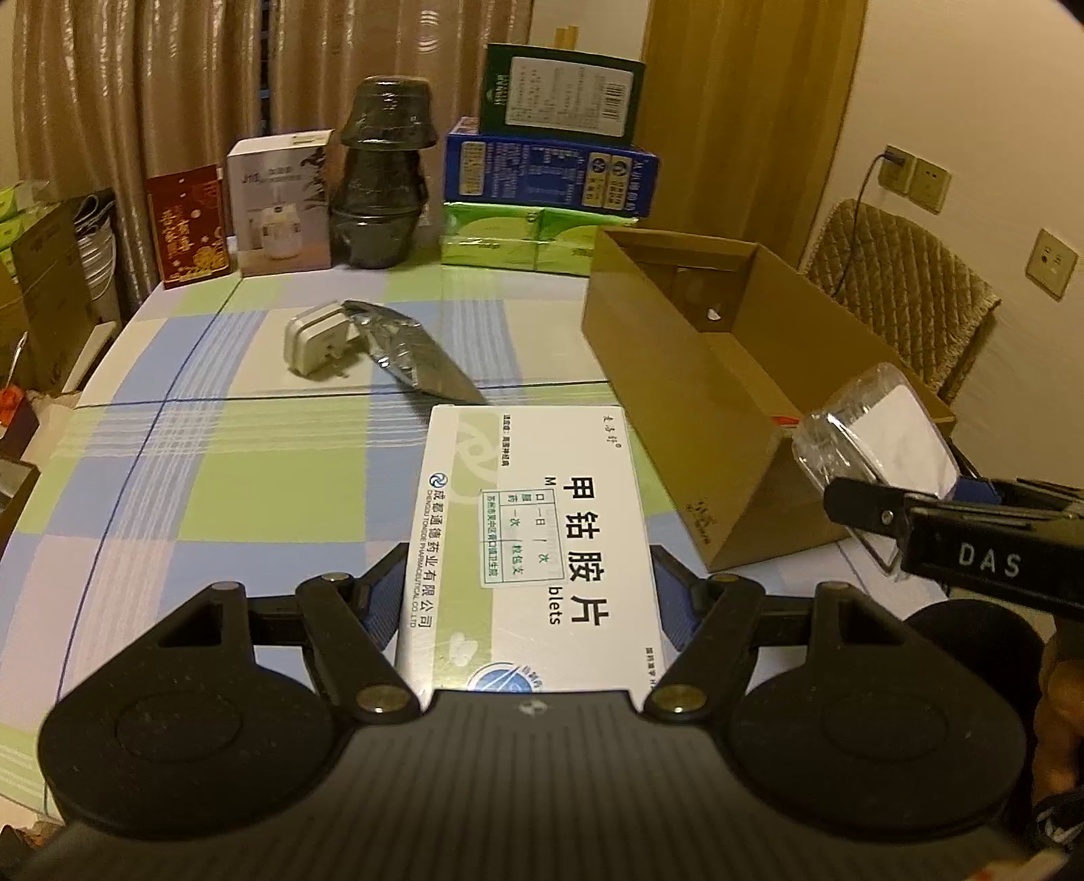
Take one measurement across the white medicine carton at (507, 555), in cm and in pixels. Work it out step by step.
Physical size ~ 6.6 cm
Edges: (409, 555), (650, 557)
Size in pixels = sqrt((650 - 409)**2 + (557 - 555)**2) = 241 px
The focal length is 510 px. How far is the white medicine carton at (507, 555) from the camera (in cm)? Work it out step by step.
Depth = focal length * physical size / size in pixels = 510 * 6.6 / 241 = 14.0 cm
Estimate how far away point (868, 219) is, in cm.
74.3
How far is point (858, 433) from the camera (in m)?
0.177
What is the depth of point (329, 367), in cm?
46.0
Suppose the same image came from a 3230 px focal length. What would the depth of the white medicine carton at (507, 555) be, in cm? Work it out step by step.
Depth = focal length * physical size / size in pixels = 3230 * 6.6 / 241 = 88.5 cm
